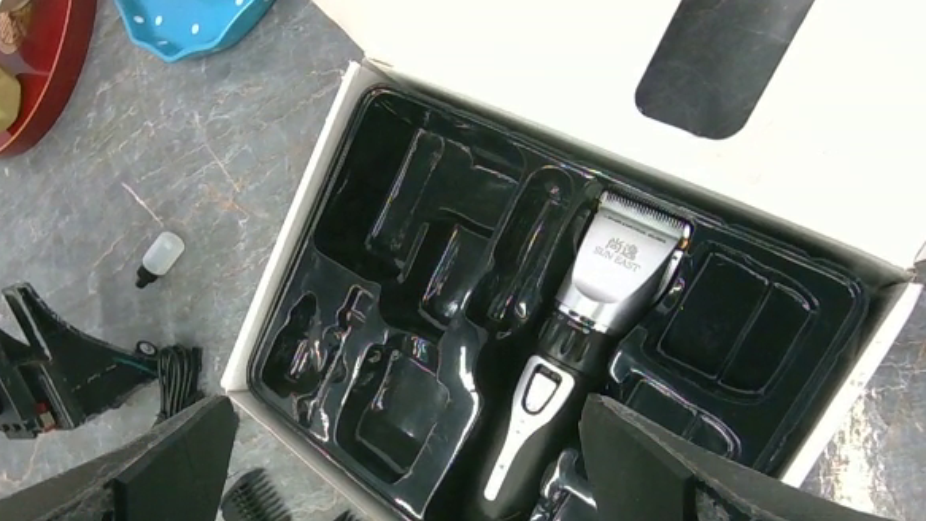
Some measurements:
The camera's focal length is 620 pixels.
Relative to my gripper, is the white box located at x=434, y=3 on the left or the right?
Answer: right
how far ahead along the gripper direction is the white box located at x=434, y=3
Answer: 9 in
